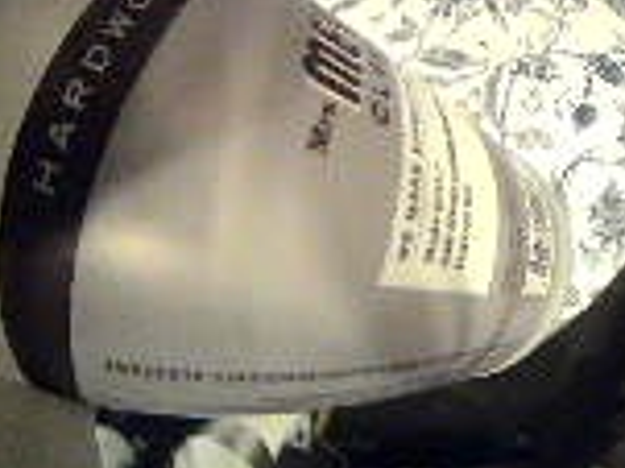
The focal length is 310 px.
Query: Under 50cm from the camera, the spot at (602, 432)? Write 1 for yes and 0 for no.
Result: 0
